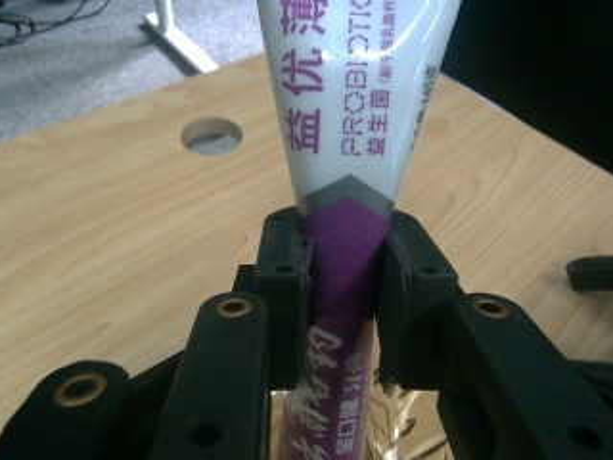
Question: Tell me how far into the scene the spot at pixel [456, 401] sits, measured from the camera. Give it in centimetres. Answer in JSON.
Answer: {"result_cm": 7.4}

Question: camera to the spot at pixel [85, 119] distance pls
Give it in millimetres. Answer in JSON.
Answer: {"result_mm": 338}

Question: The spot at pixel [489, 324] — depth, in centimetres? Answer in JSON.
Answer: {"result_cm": 6.9}

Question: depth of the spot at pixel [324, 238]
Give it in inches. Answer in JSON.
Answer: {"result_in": 3.6}

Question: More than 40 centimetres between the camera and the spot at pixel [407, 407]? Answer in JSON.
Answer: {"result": false}

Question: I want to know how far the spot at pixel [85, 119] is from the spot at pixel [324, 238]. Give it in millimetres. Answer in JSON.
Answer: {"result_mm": 324}

